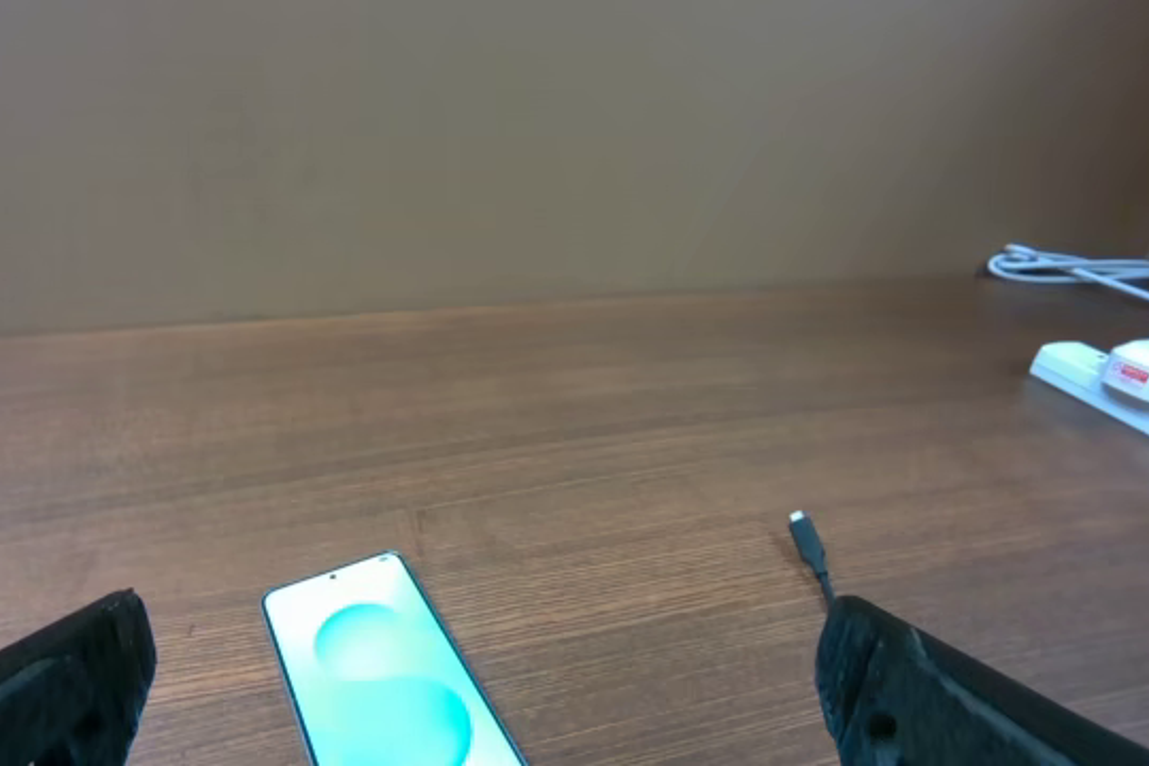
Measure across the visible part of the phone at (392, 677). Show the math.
Physical size ≈ 6.9 cm
Opposite edges: (296, 710), (460, 655)
Apparent size = sqrt((460 - 296)^2 + (710 - 655)^2) = 173 px
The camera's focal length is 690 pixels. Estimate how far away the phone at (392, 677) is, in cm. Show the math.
Distance = focal length * physical size / apparent size = 690 * 6.9 / 173 = 27.5 cm
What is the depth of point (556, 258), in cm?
65.2
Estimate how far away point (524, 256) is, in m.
0.644
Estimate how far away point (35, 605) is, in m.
0.318
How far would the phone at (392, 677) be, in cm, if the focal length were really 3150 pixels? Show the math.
Distance = focal length * physical size / apparent size = 3150 * 6.9 / 173 = 125.6 cm
